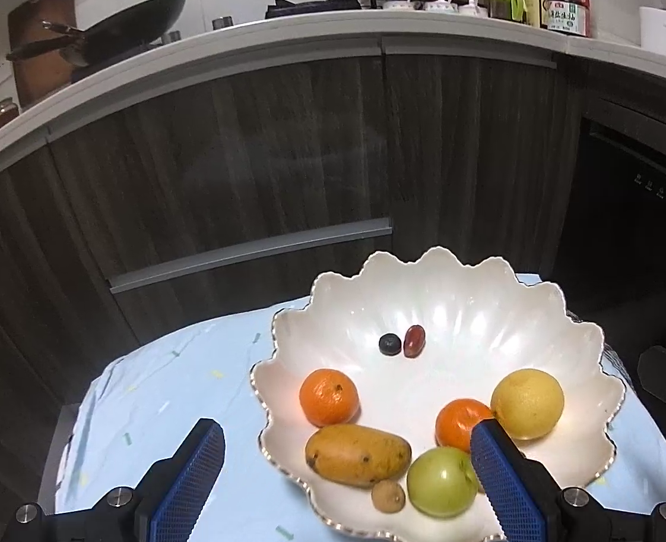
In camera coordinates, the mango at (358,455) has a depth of 21.1 centimetres.
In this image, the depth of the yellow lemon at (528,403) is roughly 21.7 centimetres.
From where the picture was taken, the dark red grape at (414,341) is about 32.6 centimetres away.
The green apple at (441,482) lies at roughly 18.7 centimetres from the camera.
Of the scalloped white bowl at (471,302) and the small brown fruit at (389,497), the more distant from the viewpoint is the scalloped white bowl.
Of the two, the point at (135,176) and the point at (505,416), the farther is the point at (135,176).
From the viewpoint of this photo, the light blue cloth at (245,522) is 21.6 centimetres away.
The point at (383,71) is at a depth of 53.4 centimetres.
